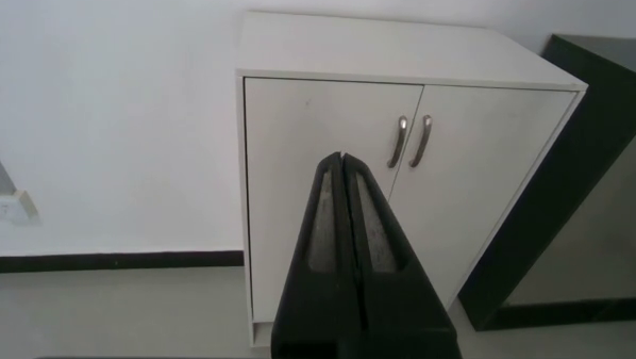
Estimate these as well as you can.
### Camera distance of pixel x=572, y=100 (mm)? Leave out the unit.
404

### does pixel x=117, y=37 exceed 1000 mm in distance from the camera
Nope

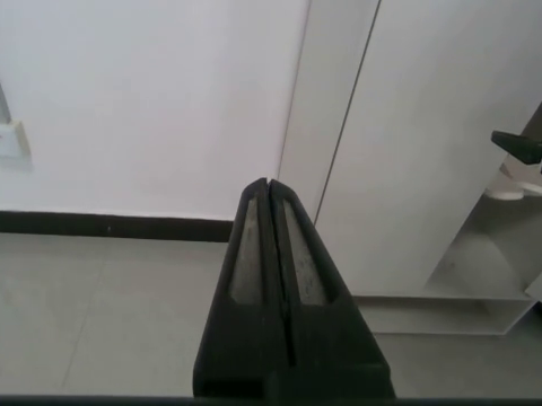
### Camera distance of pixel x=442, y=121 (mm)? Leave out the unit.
372

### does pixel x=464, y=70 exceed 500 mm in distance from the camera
Nope

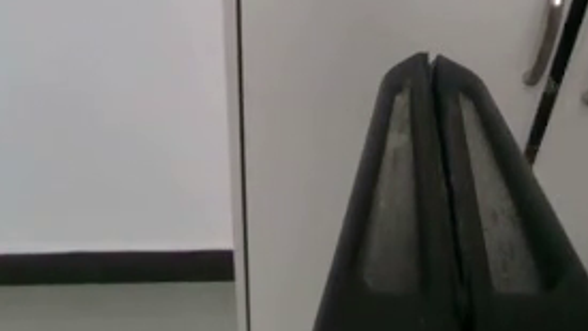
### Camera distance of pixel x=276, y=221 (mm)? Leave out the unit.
472

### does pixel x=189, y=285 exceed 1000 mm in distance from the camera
Nope

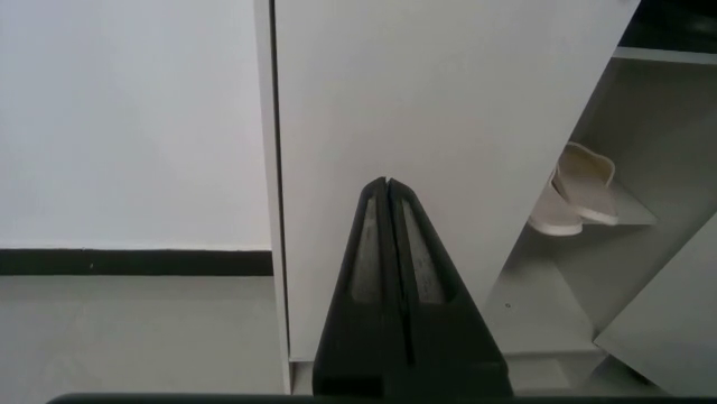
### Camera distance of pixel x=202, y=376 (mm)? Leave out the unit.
451

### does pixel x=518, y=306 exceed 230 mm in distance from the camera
Yep

